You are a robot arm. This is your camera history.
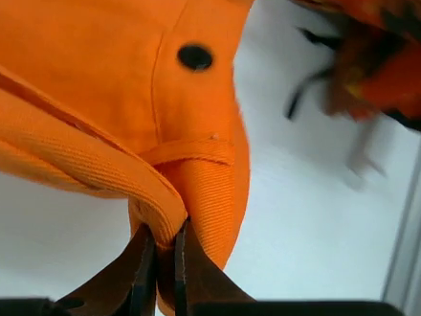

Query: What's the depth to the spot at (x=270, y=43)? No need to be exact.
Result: ~16 inches
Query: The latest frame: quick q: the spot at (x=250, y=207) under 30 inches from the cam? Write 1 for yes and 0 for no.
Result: 1
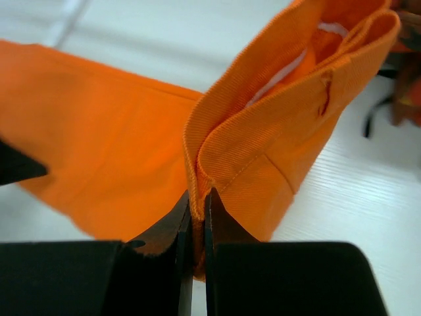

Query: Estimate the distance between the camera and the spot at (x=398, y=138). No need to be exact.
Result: ~14 inches
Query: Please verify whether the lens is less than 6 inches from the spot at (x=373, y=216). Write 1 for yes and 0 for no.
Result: 0
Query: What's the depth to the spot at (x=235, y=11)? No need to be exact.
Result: ~18 inches
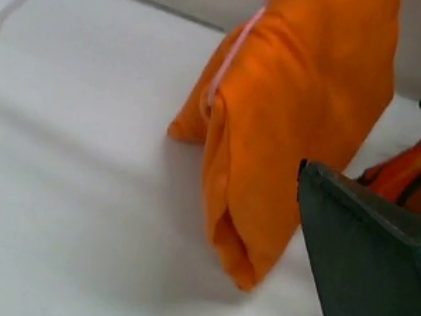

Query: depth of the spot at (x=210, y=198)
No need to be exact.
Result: ~17 inches
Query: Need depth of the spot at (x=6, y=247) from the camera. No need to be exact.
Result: ~22 inches
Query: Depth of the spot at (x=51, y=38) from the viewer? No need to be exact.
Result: ~29 inches
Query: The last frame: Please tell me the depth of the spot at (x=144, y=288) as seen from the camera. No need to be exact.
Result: ~22 inches
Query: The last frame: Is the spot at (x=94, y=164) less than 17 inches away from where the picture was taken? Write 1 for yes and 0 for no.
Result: 0
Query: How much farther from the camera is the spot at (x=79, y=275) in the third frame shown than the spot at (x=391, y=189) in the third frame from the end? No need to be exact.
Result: 4 inches
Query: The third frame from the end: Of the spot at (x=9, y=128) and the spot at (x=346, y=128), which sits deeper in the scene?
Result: the spot at (x=346, y=128)
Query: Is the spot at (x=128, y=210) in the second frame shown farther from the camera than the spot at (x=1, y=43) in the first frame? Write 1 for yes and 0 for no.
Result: 1
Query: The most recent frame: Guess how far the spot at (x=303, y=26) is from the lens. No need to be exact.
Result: ~17 inches
